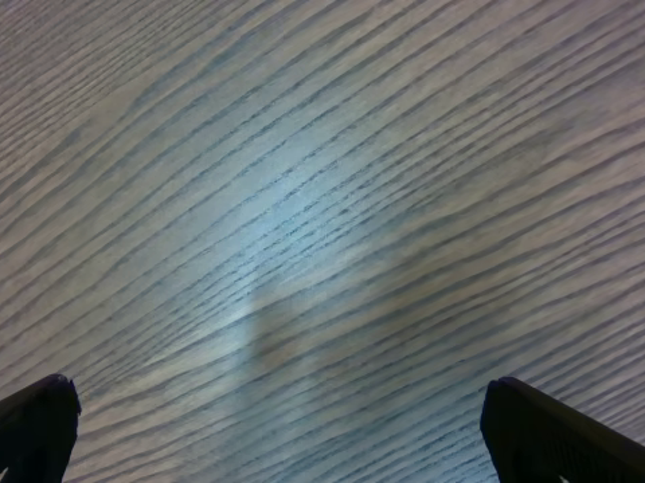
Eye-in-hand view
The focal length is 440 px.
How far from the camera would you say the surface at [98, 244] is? Its depth is about 20.5 centimeters.
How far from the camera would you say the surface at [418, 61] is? Its depth is about 19.7 centimeters.
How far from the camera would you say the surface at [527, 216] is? Its depth is about 19.4 centimeters.
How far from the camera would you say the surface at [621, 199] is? Its depth is about 19.2 centimeters.
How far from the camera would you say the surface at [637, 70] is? Its depth is about 19.3 centimeters.
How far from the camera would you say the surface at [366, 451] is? Its depth is about 19.7 centimeters.
